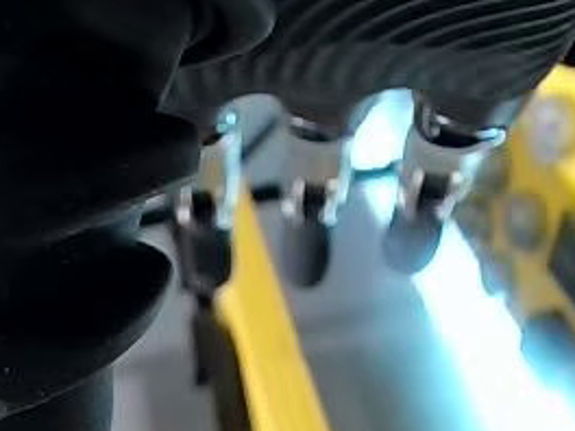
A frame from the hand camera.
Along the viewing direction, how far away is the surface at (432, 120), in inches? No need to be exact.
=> It's roughly 6 inches from the lens.
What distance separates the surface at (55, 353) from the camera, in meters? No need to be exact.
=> Close to 0.06 meters.
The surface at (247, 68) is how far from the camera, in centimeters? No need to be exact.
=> Looks like 10 centimeters.
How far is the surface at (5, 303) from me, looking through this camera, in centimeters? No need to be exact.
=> 6 centimeters, roughly.
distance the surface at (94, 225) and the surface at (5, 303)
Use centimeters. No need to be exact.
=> Somewhere around 1 centimeter.
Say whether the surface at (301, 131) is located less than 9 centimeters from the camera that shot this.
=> No
